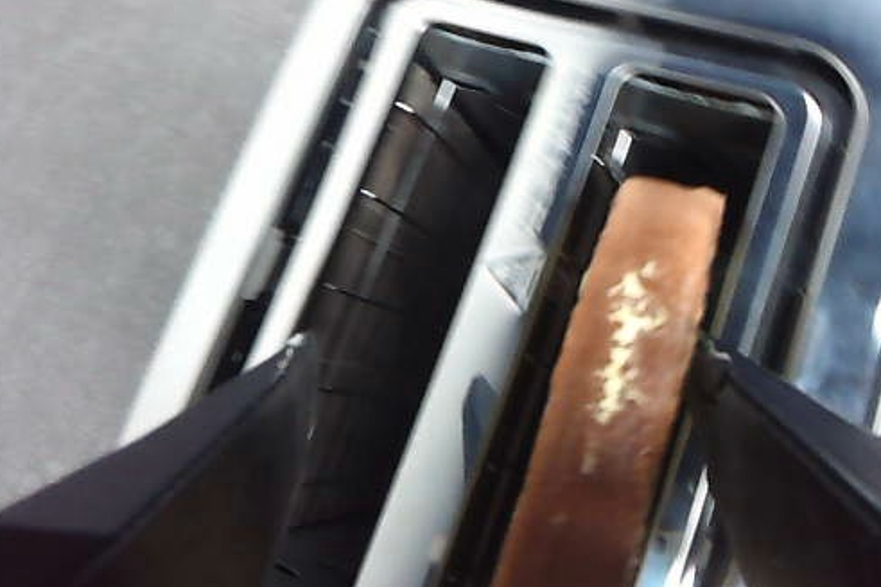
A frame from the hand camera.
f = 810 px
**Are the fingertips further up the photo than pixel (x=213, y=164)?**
No

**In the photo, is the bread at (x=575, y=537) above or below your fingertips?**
Below

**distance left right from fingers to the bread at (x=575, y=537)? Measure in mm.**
Right by 11 millimetres

